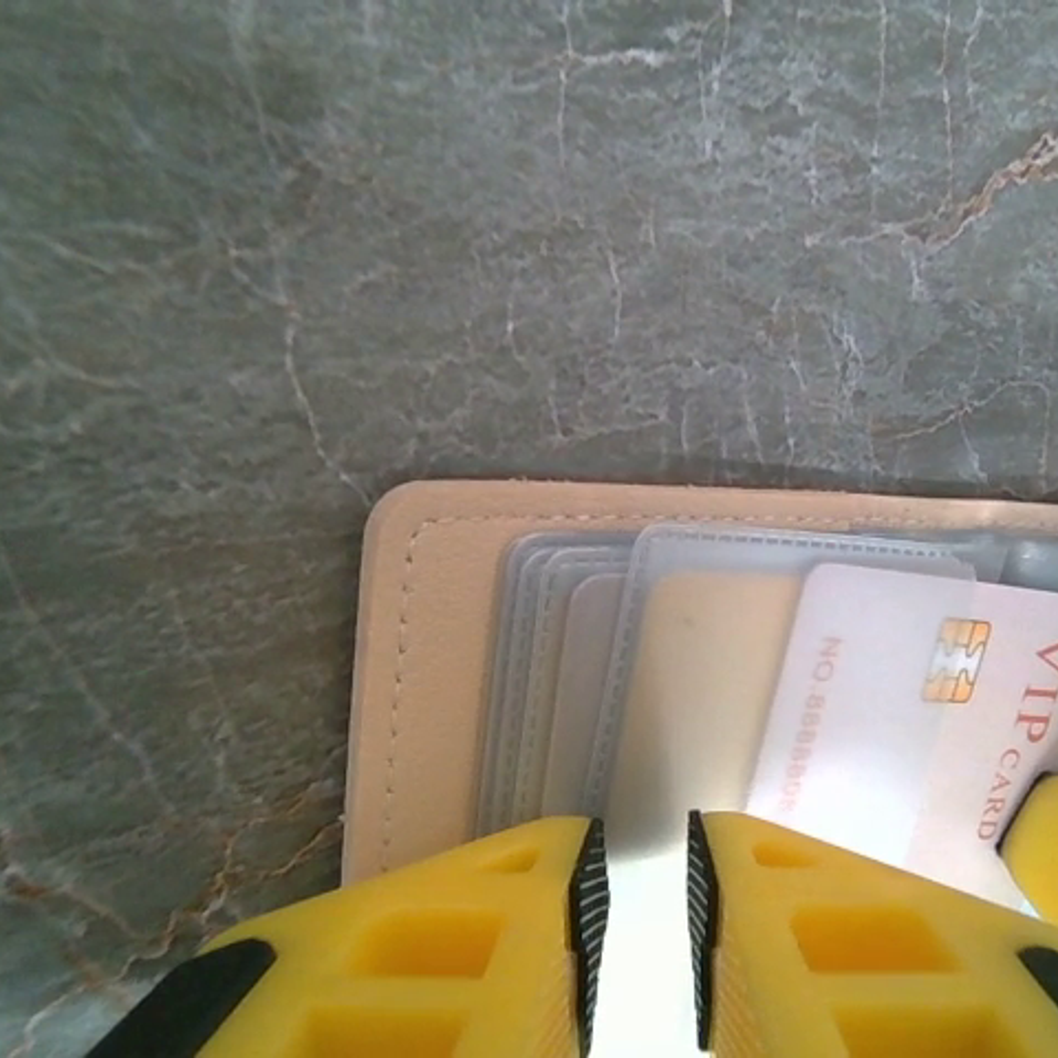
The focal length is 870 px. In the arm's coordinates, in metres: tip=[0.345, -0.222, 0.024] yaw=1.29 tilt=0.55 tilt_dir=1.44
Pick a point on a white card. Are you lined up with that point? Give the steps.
White card: at (918, 693)
Spot straight below the gripper: (611, 816)
Error right in the image ≈ 0.045 m
Error up in the image ≈ 0.003 m
Image right, in the arm's axes = (cos(yaw), sin(yaw)) = (cos(1.29), sin(1.29)) = (0.277, 0.961)
Image up, in the arm's axes = (-sin(yaw), cos(yaw)) = (-0.961, 0.277)
Move = error right * image right + error up * image up = 0.045 * (0.277, 0.961) + 0.003 * (-0.961, 0.277) = (0.010, 0.044) m
New position = tip + move = (0.345, -0.222) + (0.010, 0.044) = (0.355, -0.178) m
Distance to move = sqrt(0.010^2 + 0.044^2) = 0.045 m
Lined up (within 0.02 m)? 0.045 >= 0.02, so no
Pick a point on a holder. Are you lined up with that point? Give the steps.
Holder: at (433, 662)
Spot straight below the gripper: (611, 816)
Error right in the image ≈ -0.017 m
Error up in the image ≈ 0.023 m
Image right, in the arm's axes = (cos(yaw), sin(yaw)) = (cos(1.29), sin(1.29)) = (0.277, 0.961)
Image up, in the arm's axes = (-sin(yaw), cos(yaw)) = (-0.961, 0.277)
Move = error right * image right + error up * image up = -0.017 * (0.277, 0.961) + 0.023 * (-0.961, 0.277) = (-0.027, -0.010) m
New position = tip + move = (0.345, -0.222) + (-0.027, -0.010) = (0.318, -0.232) m
Distance to move = sqrt((-0.027)^2 + (-0.010)^2) = 0.029 m
Lined up (within 0.02 m)? 0.029 >= 0.02, so no
